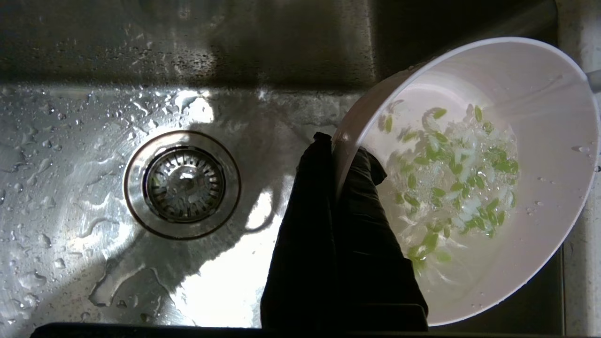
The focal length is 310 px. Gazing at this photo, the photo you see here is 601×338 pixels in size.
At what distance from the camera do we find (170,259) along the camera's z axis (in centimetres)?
32.6

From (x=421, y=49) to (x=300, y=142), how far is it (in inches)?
6.09

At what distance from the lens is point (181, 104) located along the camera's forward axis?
1.032 feet

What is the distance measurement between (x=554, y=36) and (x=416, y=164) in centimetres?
11.9

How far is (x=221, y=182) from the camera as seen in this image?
0.334 m

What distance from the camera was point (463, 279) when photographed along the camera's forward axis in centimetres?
16.0

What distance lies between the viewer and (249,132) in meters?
0.336

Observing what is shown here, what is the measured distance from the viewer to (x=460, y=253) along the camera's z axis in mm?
166

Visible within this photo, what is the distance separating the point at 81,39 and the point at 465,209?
0.285 meters

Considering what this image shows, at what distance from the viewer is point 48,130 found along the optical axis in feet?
0.937

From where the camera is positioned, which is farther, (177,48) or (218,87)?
(218,87)

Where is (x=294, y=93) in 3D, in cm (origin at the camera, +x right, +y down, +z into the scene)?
(-0.6, -9.0, 34.3)

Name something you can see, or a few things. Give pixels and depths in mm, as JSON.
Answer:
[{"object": "bowl", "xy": [517, 197], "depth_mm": 162}]

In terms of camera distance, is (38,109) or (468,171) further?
(38,109)

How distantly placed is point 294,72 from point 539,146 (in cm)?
21.8

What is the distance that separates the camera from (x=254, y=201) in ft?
1.126

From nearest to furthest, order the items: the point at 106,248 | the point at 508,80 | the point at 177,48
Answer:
1. the point at 508,80
2. the point at 177,48
3. the point at 106,248

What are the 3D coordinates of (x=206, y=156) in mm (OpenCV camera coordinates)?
(-100, -18, 329)
